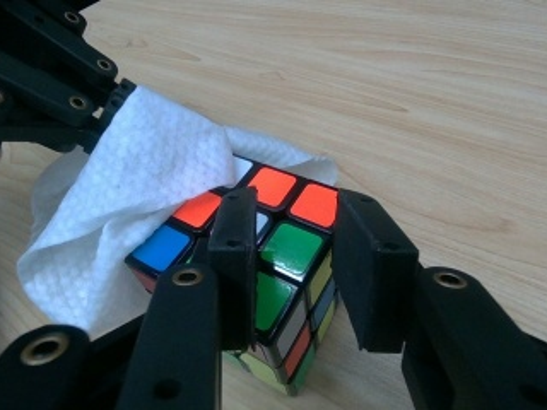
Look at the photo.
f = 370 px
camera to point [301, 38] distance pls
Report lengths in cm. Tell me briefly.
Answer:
Its depth is about 31.1 cm.
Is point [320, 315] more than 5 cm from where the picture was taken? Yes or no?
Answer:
Yes.
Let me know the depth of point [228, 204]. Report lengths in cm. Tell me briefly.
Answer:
That's 9.0 cm.
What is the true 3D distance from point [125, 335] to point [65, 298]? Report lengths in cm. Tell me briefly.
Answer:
~4.3 cm
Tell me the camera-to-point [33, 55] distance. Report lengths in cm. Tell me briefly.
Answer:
That's 12.2 cm.
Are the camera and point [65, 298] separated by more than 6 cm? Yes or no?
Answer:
Yes.
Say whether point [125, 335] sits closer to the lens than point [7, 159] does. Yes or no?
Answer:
Yes.
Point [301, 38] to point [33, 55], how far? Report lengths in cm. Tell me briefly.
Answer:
About 23.4 cm, straight-line.
